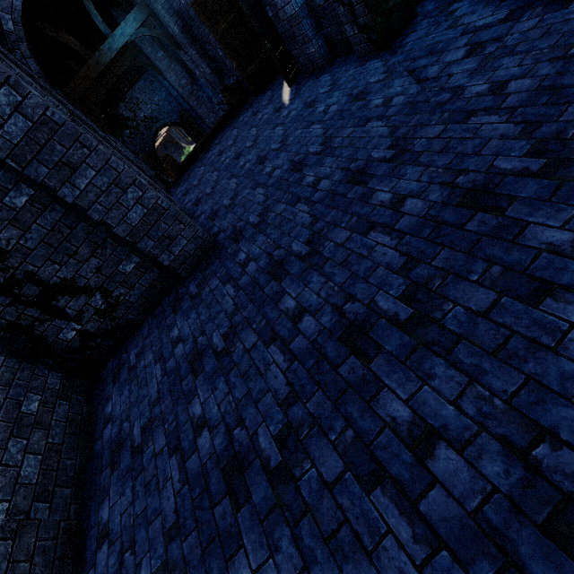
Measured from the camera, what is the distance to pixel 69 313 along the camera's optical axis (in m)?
4.62

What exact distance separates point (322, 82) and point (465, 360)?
21.2 feet

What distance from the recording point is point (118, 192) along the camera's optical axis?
13.1ft

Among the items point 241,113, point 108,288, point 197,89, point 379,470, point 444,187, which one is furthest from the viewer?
point 197,89

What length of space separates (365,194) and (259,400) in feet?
8.04

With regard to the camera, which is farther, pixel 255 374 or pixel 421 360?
pixel 255 374

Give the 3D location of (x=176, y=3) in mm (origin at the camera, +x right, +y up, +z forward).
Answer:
(-3588, 9195, 9297)

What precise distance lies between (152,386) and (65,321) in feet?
6.80

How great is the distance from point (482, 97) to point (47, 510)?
20.8ft

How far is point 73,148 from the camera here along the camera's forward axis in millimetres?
3594

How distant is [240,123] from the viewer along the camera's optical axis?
866cm

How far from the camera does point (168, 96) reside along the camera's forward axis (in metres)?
18.4

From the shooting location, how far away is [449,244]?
2.27 m

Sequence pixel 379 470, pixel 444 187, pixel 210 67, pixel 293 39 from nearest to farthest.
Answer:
1. pixel 379 470
2. pixel 444 187
3. pixel 293 39
4. pixel 210 67

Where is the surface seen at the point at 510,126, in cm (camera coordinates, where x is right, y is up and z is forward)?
(196, 141, 251)

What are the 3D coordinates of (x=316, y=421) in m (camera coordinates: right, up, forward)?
(0.22, -1.01, 2.17)

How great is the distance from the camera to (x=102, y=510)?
123 inches

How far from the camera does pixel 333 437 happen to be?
2027 mm

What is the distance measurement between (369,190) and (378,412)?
235 centimetres

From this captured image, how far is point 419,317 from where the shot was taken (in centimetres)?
211

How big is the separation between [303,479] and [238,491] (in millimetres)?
624

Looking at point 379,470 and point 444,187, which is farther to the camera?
point 444,187

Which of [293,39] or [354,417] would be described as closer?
[354,417]
